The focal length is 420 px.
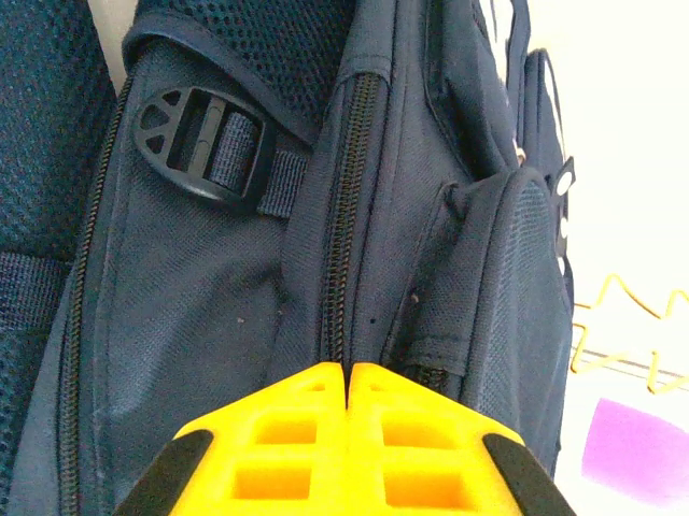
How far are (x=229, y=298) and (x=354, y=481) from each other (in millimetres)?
86

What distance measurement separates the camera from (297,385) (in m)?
0.080

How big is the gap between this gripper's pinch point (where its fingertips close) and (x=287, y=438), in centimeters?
2.5

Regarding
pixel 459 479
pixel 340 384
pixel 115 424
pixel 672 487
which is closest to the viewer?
pixel 459 479

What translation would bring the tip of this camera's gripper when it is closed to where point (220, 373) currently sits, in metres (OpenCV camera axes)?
(-0.038, 0.006, 0.032)

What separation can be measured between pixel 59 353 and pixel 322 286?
0.075 metres

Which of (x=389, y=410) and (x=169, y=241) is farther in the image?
(x=169, y=241)

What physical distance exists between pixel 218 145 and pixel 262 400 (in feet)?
0.258

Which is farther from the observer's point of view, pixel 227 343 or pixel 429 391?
pixel 227 343

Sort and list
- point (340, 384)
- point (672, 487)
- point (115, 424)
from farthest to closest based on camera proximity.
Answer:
point (672, 487) → point (115, 424) → point (340, 384)

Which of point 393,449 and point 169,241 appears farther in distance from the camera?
point 169,241

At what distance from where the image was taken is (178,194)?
0.125 m

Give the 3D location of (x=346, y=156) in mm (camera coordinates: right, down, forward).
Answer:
(1, -24, 102)

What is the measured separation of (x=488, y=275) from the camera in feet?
0.337

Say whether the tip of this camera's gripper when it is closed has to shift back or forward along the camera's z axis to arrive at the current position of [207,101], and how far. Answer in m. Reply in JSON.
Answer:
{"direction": "forward", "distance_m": 0.027}

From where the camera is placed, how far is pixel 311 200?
0.111 meters

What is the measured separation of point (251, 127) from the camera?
0.127 metres

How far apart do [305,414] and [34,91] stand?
0.421ft

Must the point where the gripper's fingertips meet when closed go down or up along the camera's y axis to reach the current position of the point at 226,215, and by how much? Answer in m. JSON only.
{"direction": "up", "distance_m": 0.042}

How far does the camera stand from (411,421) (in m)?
0.071

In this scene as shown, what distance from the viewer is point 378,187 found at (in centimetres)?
10.1

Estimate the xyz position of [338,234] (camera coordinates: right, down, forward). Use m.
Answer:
(-0.001, -0.005, 0.099)

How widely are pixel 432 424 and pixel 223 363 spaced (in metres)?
0.078

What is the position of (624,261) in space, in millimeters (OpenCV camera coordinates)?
(323, 6, 478)

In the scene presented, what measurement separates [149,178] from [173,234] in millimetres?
17

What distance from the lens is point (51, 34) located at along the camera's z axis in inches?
5.02

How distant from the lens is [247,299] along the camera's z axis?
0.132m
